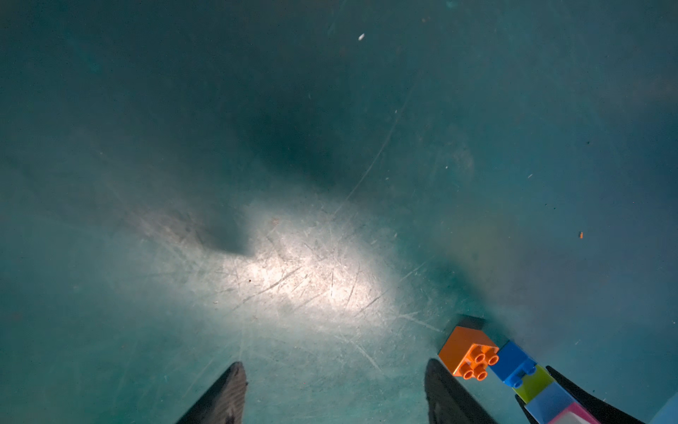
**Question:** Please report the left/right offset of the orange brick located at column 467, row 354 from the gripper.
A: 10.2 centimetres to the right B: 10.2 centimetres to the left
**Answer:** A

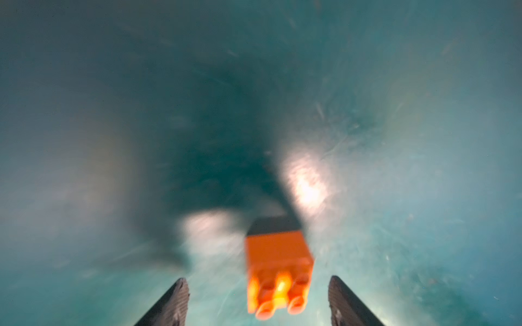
**Question:** Please report the left/right offset of the single orange brick located at column 278, row 271 from the gripper. In centimetres, please.
**Answer:** 1.0 centimetres to the right.

